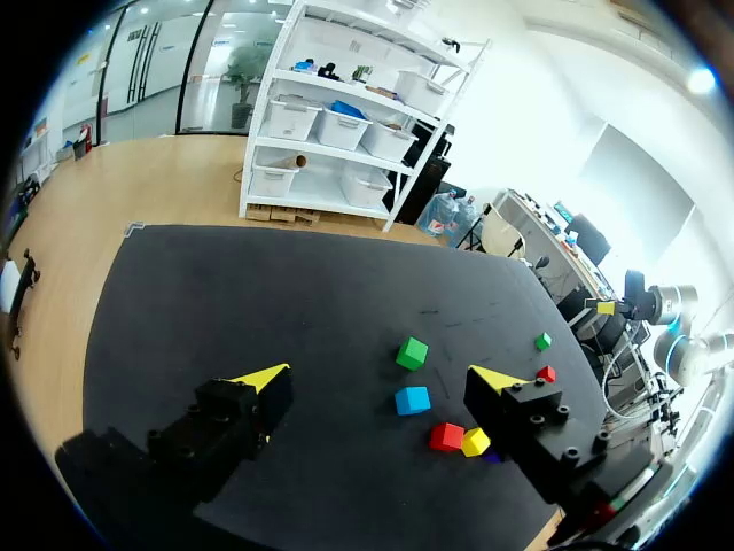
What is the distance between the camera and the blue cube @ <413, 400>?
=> 0.257 metres.
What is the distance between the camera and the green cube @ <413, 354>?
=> 0.304 metres.
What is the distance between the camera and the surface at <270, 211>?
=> 1.447 metres.
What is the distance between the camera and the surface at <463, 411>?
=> 0.300 metres.
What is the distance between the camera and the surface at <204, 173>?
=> 1.498 metres.
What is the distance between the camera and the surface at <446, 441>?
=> 0.232 metres.
